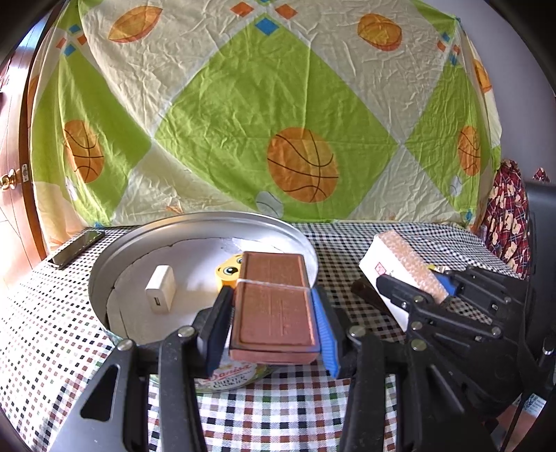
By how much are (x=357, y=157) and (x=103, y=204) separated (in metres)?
0.58

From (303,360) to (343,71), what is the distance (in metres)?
0.48

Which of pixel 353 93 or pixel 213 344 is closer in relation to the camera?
pixel 213 344

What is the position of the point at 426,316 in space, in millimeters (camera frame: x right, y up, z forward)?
(93, -47, 96)

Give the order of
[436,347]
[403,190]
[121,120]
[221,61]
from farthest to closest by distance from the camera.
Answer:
[403,190]
[121,120]
[221,61]
[436,347]

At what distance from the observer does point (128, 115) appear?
320 millimetres

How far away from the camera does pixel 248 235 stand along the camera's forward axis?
35.2cm

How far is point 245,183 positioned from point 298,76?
0.25m

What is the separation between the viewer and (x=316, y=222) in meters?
0.49

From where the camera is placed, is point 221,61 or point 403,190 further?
point 403,190

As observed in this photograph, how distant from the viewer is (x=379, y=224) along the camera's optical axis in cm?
49.5

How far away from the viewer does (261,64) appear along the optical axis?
0.30 m

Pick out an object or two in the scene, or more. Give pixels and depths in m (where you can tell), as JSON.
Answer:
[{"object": "phone", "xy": [75, 249]}, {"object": "white charger", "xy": [160, 289], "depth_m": 0.194}, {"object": "round cookie tin", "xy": [139, 240], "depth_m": 0.281}, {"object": "brown rectangular case", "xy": [275, 306], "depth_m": 0.106}]

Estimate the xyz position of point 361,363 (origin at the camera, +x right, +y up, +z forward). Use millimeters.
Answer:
(30, -43, 58)

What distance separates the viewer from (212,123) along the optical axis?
1.154 ft

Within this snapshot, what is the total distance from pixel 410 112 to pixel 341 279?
17.07 inches

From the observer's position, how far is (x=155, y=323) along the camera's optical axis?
194mm

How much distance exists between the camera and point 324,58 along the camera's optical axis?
1.001 ft
